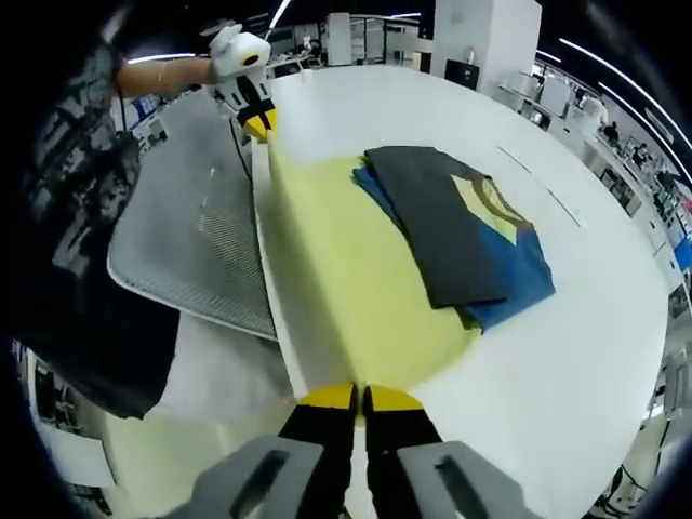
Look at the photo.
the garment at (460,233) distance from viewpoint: 0.269 metres
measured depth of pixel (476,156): 0.387 metres
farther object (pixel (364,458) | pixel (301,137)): Pixel (301,137)
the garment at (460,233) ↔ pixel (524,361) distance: 0.177 metres
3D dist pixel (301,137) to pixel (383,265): 0.375 metres
